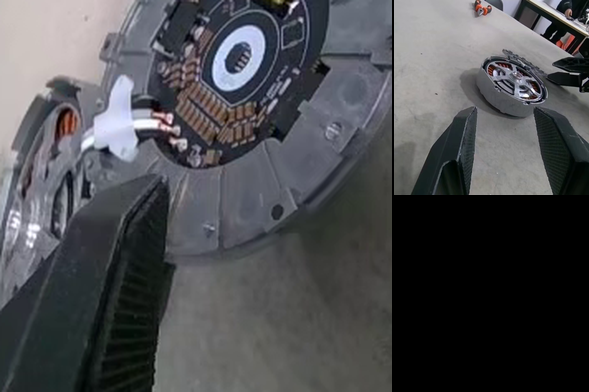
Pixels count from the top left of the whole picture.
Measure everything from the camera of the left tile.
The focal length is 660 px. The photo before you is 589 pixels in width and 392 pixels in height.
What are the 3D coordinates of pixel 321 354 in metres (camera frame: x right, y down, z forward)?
(0.022, 0.027, 0.113)

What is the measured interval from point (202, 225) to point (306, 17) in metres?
0.04

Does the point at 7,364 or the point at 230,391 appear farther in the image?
the point at 230,391

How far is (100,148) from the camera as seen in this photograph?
0.509ft

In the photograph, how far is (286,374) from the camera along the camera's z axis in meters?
0.12

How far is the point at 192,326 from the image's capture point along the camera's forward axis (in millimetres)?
150

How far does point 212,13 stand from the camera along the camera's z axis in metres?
0.14

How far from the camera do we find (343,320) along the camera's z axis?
0.360 ft

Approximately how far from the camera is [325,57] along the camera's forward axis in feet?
0.37

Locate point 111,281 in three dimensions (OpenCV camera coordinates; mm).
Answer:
(-9, 9, 72)

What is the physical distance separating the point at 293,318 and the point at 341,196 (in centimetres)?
2.5

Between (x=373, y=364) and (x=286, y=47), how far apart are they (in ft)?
0.19

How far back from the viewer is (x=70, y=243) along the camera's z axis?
0.253 feet

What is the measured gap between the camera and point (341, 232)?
0.11 metres

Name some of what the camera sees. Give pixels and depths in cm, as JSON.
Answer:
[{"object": "lid", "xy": [262, 53], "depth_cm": 12.7}]

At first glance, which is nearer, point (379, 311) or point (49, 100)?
point (379, 311)

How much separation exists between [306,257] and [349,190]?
0.02 meters

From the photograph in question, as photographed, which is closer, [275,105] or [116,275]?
[116,275]
